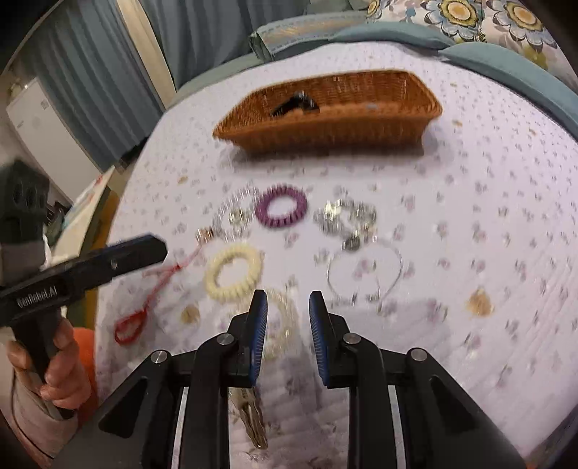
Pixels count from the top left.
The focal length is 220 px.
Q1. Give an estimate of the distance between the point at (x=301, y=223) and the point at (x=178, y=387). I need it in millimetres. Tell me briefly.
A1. The distance separating the point at (x=301, y=223) and the point at (x=178, y=387) is roughly 165 millimetres.

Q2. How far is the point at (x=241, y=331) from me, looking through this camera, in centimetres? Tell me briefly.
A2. The point at (x=241, y=331) sits 8.4 centimetres from the camera.

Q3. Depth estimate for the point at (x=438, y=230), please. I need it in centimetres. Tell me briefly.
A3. The camera is separated from the point at (x=438, y=230) by 15.2 centimetres.

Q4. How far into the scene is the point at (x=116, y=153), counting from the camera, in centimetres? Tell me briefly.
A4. The camera is separated from the point at (x=116, y=153) by 174.9 centimetres.

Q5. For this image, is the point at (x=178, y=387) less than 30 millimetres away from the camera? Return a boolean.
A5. false

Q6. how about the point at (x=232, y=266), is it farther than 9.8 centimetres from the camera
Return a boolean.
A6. true

